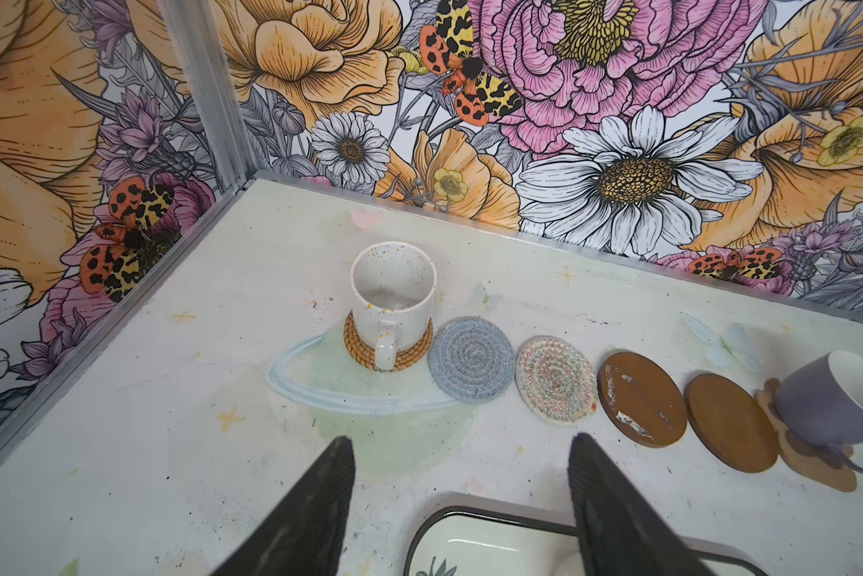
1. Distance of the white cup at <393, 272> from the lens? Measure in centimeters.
The white cup sits about 41.1 cm away.
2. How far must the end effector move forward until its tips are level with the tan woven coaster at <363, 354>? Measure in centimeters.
The tan woven coaster at <363, 354> is 24.8 cm ahead.
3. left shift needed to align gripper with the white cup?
Yes.
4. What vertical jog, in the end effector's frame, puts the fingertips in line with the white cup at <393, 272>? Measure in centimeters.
The up/down offset of the white cup at <393, 272> from the tool axis, in the tool frame, is 10.6 cm down.
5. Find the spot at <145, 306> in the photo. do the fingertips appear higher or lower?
In the photo, the fingertips appear lower than the spot at <145, 306>.
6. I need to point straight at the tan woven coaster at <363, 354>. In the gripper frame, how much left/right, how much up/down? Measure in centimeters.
The in-plane displacement from the gripper axis to the tan woven coaster at <363, 354> amounts to 11.3 cm to the left and 17.8 cm down.
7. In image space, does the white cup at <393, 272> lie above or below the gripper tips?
In the picture, the white cup at <393, 272> is above the gripper tips.
